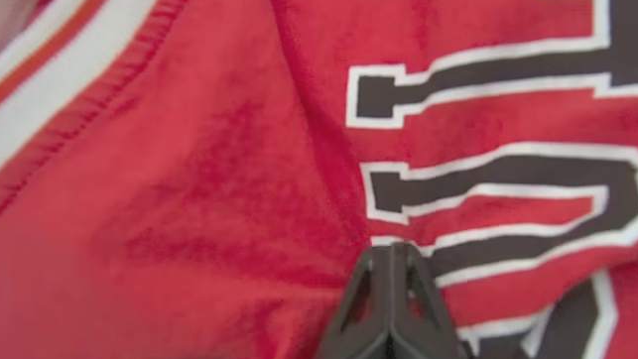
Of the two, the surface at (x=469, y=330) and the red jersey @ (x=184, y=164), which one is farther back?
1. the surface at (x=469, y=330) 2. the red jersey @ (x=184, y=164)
2.
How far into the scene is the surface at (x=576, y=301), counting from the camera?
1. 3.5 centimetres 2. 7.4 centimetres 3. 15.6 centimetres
2.
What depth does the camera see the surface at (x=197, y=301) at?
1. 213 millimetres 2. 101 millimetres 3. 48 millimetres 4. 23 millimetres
2.
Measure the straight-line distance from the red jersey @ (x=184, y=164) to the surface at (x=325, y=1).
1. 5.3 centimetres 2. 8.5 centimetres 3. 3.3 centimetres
1.
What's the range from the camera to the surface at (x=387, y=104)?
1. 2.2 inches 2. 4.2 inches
2.
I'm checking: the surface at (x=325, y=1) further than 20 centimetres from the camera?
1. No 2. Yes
1.
